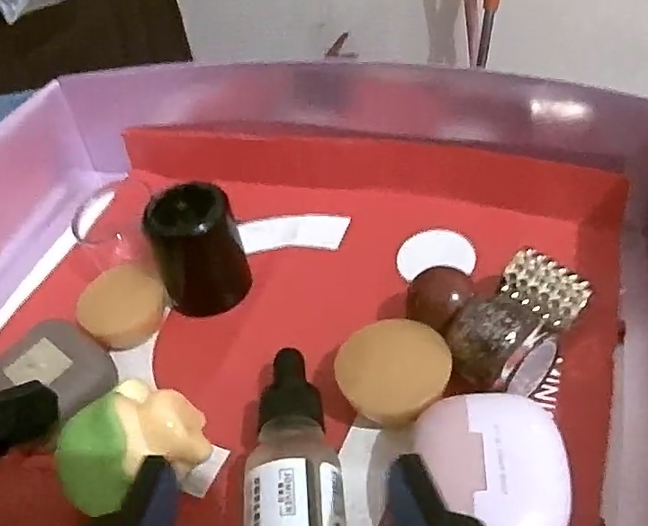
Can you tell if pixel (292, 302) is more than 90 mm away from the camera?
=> Yes.
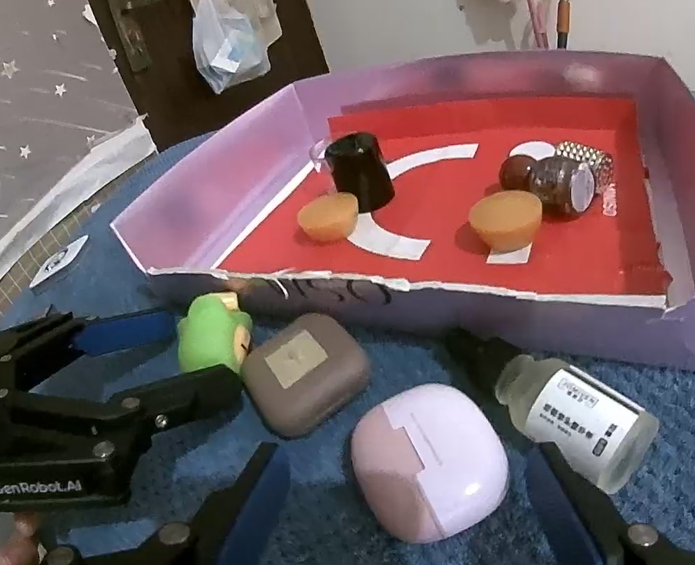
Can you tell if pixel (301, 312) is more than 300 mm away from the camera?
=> No.
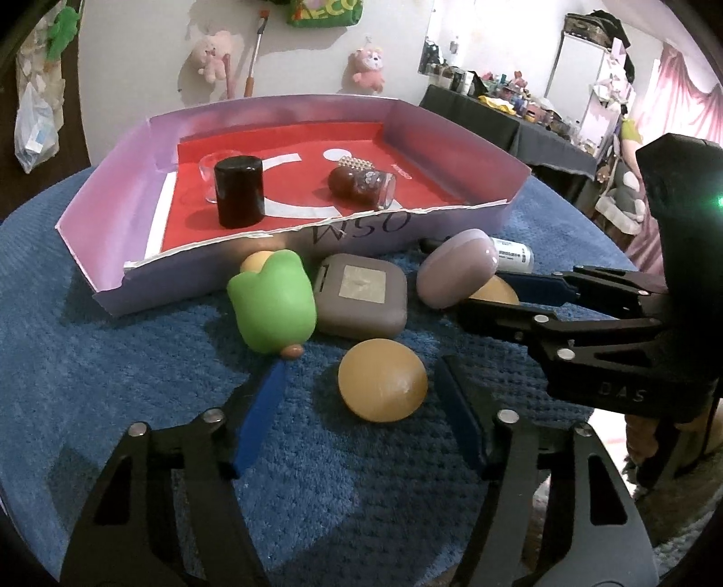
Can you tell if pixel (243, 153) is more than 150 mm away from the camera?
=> Yes.
